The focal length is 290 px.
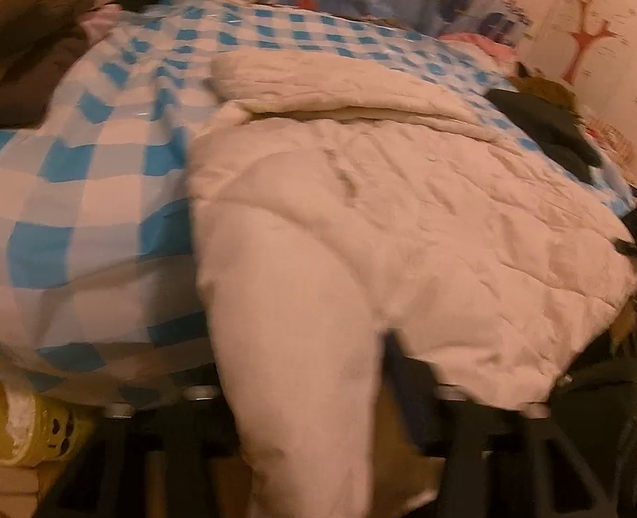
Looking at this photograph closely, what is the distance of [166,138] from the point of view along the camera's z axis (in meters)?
0.23

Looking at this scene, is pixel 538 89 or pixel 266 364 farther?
pixel 538 89

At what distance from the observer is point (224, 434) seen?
6.5 centimetres

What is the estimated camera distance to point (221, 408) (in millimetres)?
72

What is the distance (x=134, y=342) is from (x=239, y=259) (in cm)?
14.2

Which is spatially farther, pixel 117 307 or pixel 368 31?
pixel 368 31

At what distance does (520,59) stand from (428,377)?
2038 mm

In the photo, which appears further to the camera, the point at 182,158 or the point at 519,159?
the point at 519,159

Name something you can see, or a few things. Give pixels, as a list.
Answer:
- bed (63,152)
- patterned wall (611,23)
- cream padded coat (373,200)

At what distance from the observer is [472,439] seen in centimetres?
5.4

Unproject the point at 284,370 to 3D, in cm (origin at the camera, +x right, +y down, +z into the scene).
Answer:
(-0.9, 3.1, 7.7)

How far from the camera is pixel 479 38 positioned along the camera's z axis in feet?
3.58

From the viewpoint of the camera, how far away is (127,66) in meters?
0.30

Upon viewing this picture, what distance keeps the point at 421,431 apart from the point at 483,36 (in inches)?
73.70

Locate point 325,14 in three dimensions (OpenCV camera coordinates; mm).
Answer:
(19, -813, 735)

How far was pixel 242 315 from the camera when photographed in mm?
85

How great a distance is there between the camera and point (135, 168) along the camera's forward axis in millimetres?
199

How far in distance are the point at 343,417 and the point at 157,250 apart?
15.4 centimetres
